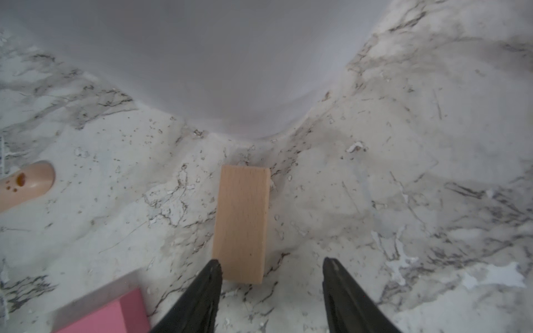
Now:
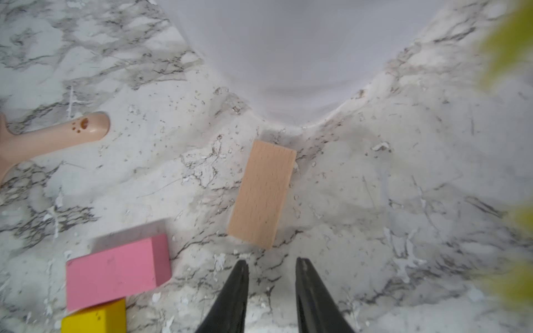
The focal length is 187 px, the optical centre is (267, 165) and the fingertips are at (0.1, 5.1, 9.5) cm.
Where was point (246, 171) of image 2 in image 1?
[219, 200]
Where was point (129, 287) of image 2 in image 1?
out of view
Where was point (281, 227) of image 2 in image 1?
[267, 254]
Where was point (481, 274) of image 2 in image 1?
[471, 260]
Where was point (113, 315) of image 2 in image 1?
out of view
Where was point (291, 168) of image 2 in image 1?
[267, 187]
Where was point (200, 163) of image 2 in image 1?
[166, 200]
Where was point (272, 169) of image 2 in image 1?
[245, 194]
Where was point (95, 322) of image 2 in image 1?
out of view
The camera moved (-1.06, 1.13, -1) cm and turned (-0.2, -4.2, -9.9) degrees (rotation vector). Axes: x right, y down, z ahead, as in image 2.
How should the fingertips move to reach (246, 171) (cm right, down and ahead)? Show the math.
Match in image 1: (219, 200)
Lens distortion: small
Corrected for the turn = (219, 200) rotated by (0.2, 4.2, 9.9) degrees = (228, 191)
Disparity in y = 191 − 171 = 20 px
Pixels from centre = 191 − 165 = 26 px
Depth = (focal length × move down − pixels from centre × move ahead) ÷ disparity = (187 × 1.13 − 26 × (-1)) ÷ 20 = (211.31 − (-26)) ÷ 20 = 237.31 ÷ 20 = 11.9 cm
Right of the camera = (x − centre x) × depth ÷ focal length = (246 − 267) × 11.9 ÷ 187 = -1.3 cm
Down from the camera = (y − centre y) × depth ÷ focal length = (171 − 165) × 11.9 ÷ 187 = 0.4 cm
From the fingertips = (right, down, depth) − fingertips = (-1.3, 0.4, 11.9) − (0.1, 5.1, 9.5) = (-1.4, -4.7, 2.4) cm
Between the fingers? no
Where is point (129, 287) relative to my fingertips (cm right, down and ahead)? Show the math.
Match in image 1: out of view, so can't triangulate
Depth by eye ≈ 11.3 cm
Right of the camera ≈ -8.4 cm
Down from the camera ≈ 6.9 cm
From the fingertips = (right, down, depth) − fingertips = (-8.4, 6.9, 11.3) − (0.1, 5.1, 9.5) = (-8.5, 1.8, 1.8) cm
Between the fingers? no
